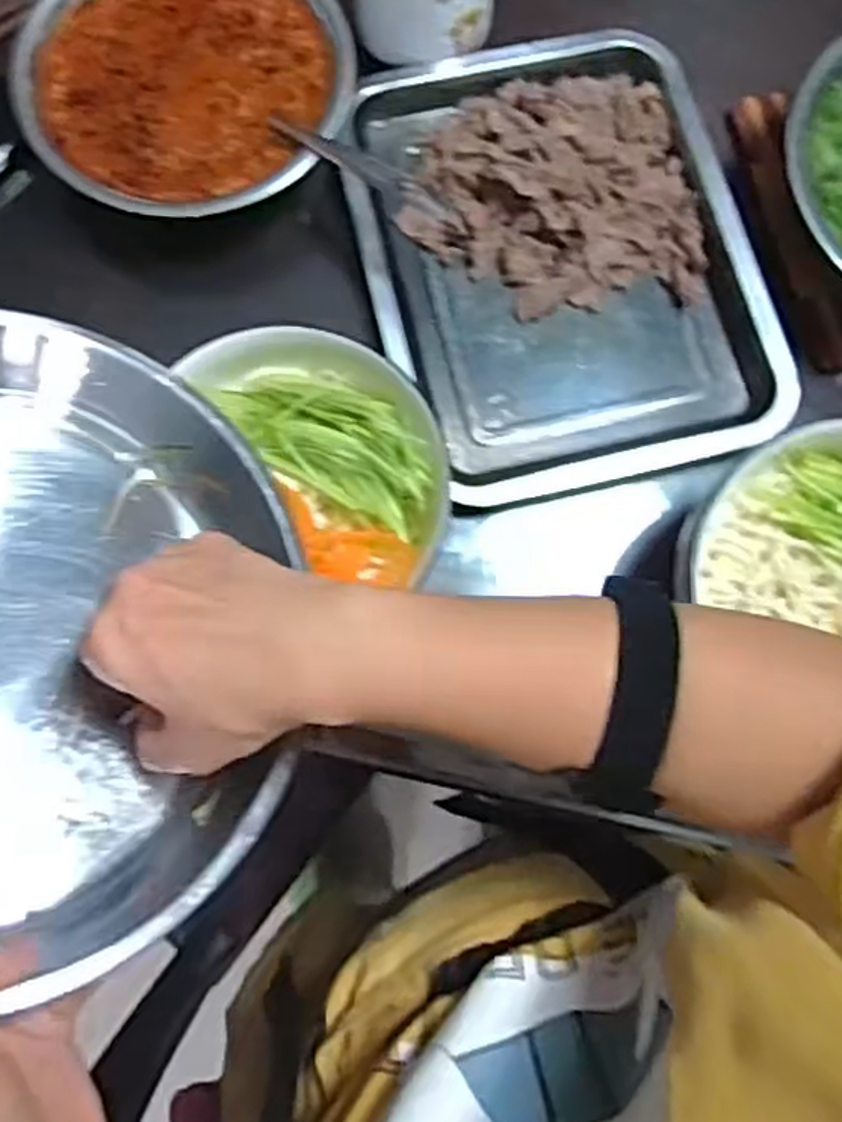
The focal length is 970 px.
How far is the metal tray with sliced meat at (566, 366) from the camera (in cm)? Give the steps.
Opposite edges: (512, 45), (621, 481)
True size ≈ 29.0 cm
Apparent size = √((621 − 512)² + (481 − 45)²) = 449 px
Distance from the camera = focal length × true size ÷ apparent size = 970 × 29.0 ÷ 449 = 62.7 cm
